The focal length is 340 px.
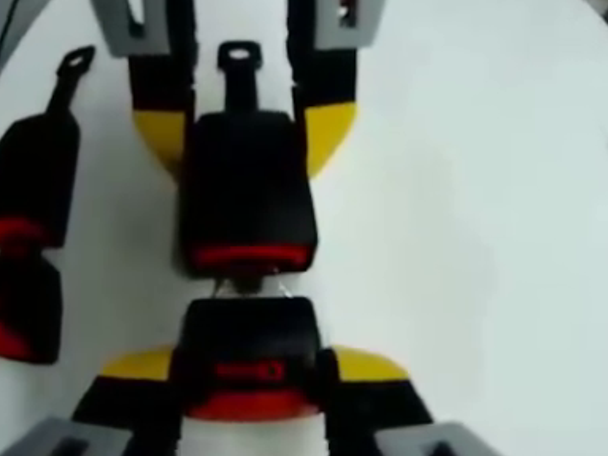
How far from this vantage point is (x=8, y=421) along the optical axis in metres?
0.093

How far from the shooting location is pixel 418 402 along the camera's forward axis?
75mm

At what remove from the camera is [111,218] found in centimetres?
14.2

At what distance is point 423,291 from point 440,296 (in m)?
0.010

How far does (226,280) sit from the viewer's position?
0.138 meters

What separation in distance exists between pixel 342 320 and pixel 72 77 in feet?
0.704

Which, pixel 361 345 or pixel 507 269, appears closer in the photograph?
pixel 361 345

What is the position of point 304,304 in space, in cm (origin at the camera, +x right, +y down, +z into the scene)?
(0.1, 2.8, 12.3)

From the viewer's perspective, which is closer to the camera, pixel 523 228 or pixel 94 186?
pixel 94 186

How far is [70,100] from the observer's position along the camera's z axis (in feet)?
0.515

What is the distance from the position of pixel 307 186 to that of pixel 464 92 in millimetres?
168

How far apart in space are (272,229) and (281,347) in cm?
4.1

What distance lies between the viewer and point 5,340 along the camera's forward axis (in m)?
0.087

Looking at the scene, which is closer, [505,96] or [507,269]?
[507,269]

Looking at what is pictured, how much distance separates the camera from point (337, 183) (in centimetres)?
16.7

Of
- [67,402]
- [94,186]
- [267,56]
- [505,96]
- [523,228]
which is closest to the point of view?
[67,402]

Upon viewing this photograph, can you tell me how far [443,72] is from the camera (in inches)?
8.61

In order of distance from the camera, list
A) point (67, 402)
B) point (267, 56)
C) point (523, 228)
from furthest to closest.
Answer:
point (267, 56), point (523, 228), point (67, 402)

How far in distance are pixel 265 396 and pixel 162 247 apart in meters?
0.081

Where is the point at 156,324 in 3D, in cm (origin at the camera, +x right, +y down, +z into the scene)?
(-6.1, 4.2, 12.8)

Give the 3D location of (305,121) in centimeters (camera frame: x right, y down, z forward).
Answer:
(0.1, -3.9, 12.1)

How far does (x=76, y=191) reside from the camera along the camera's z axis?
144 mm

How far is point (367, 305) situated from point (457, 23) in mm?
285
